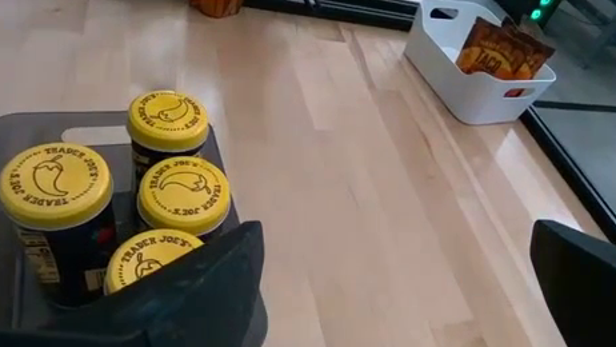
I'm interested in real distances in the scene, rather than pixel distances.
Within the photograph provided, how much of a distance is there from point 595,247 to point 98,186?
0.23m

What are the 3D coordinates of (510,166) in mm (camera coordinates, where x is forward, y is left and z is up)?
(535, -262, 10)

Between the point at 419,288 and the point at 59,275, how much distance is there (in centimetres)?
27.2

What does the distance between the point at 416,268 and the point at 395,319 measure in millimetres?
59

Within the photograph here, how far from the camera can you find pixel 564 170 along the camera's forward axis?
21.66 inches

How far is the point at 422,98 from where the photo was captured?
59.3 cm

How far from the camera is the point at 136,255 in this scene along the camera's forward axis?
0.22 meters

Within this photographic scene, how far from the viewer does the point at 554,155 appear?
566mm

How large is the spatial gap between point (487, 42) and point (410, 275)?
33.2 centimetres

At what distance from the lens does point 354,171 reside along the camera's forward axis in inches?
18.12

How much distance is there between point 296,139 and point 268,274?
0.17m

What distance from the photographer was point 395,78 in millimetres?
610

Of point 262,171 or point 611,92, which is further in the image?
point 611,92

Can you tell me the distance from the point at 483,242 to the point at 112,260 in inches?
13.94

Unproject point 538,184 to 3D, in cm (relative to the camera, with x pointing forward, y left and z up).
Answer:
(52.5, -29.5, -1.4)

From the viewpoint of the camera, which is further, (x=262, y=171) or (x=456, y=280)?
(x=262, y=171)

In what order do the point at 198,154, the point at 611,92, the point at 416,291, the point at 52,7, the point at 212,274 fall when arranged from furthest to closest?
1. the point at 611,92
2. the point at 52,7
3. the point at 416,291
4. the point at 198,154
5. the point at 212,274

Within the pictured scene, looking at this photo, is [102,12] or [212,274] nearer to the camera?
[212,274]

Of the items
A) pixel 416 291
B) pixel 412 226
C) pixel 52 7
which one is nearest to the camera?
pixel 416 291

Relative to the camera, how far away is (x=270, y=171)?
431 mm

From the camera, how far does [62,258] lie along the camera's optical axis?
0.25 m

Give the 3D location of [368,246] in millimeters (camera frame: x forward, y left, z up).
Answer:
(397, -57, -67)

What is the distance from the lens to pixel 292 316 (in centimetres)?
33.6
